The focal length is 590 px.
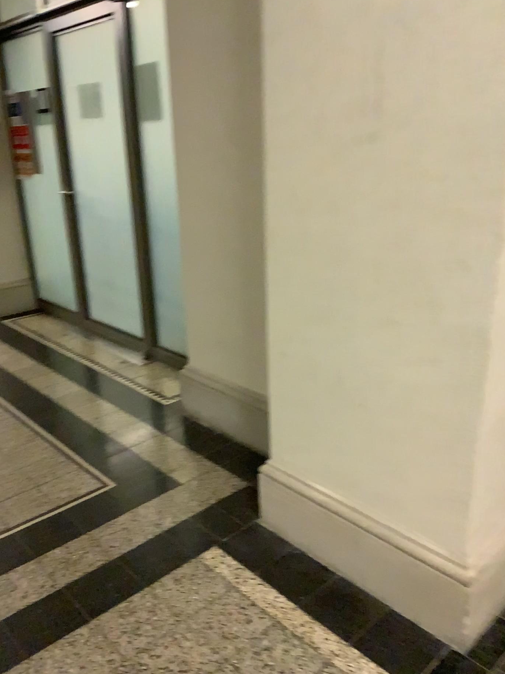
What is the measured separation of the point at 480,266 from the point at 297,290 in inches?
23.6

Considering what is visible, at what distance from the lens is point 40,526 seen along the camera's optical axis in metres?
2.23

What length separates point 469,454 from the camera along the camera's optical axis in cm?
155

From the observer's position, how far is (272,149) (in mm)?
1752

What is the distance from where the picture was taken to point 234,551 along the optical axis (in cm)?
207

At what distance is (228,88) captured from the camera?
2399 millimetres

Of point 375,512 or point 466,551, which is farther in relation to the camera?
point 375,512

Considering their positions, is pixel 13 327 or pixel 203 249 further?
pixel 13 327

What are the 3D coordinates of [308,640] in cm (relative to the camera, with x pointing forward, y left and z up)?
(168, -16, -86)

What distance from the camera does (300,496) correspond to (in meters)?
2.02

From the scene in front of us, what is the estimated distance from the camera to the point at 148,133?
348 cm

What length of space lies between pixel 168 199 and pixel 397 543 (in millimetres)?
2485

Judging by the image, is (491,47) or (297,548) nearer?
(491,47)

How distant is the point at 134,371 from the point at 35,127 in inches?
77.6

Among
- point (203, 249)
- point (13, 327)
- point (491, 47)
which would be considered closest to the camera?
point (491, 47)

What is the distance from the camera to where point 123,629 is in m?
1.74

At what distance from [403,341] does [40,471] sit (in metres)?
1.79

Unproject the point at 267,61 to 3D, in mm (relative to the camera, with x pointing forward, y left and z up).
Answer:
(1680, -43, 791)

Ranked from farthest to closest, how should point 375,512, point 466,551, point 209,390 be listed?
point 209,390 > point 375,512 > point 466,551

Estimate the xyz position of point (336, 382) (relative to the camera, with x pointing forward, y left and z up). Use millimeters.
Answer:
(1807, -258, -139)

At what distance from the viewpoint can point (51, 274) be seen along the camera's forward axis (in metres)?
4.65

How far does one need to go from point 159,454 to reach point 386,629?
1338 millimetres

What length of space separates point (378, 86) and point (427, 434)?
92cm
